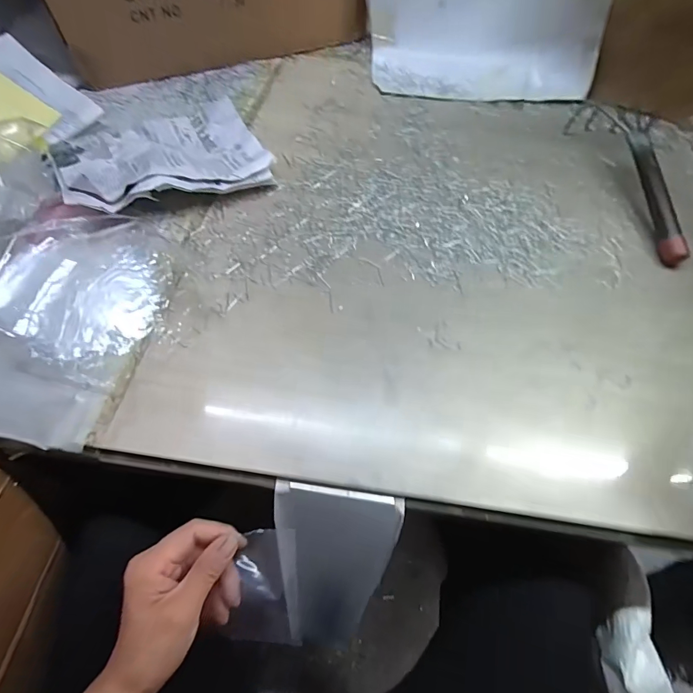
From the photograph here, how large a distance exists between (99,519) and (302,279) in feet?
1.343

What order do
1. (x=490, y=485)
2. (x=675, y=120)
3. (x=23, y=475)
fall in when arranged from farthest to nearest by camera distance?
(x=675, y=120) → (x=23, y=475) → (x=490, y=485)

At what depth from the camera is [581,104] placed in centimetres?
70.4

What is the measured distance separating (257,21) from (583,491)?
88.2 cm

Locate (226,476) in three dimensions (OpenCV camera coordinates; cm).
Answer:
(-11.1, 12.1, 36.8)

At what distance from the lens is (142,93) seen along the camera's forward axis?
70.9 cm

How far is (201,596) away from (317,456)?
0.454ft

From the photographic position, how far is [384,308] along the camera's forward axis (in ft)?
1.511

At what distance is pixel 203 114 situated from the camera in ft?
2.110

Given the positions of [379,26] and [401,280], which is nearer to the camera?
[401,280]

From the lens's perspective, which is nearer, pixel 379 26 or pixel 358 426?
pixel 358 426

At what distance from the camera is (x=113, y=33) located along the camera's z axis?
2.166 ft

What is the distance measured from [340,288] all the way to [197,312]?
0.167m

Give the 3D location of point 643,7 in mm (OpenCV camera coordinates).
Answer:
(481, -549, 643)

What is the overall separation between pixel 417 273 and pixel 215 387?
0.897 feet

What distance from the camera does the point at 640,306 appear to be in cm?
48.2

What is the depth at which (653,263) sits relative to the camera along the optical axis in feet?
1.696

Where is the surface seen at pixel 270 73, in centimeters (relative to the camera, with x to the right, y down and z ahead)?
(-14.5, -51.8, 75.3)

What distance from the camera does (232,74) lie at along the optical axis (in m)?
0.748

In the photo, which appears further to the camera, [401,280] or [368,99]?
[368,99]

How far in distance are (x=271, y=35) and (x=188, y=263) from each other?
546 millimetres

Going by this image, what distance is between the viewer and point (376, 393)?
40.5 centimetres

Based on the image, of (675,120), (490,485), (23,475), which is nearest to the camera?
(490,485)
